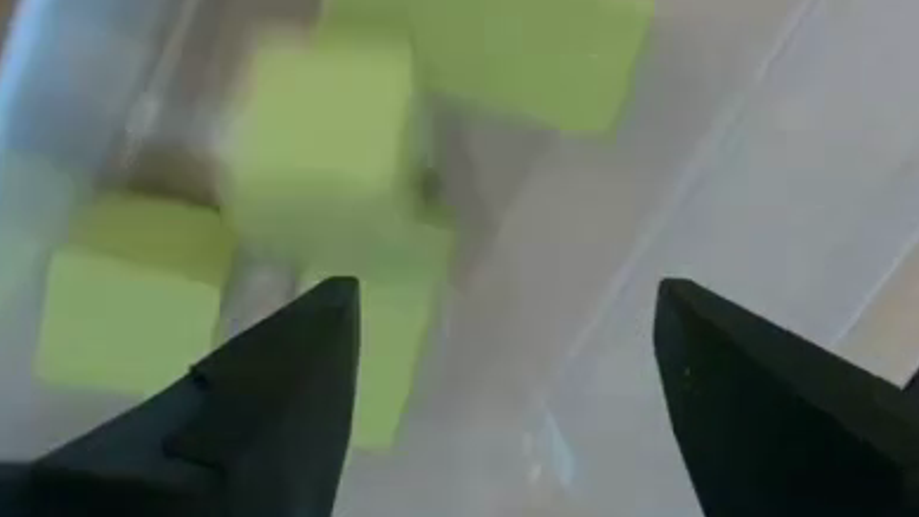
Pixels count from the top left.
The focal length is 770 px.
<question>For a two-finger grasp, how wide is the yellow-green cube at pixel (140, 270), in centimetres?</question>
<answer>3.1 centimetres.</answer>
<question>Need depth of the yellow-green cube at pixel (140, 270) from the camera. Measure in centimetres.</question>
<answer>14.0 centimetres.</answer>
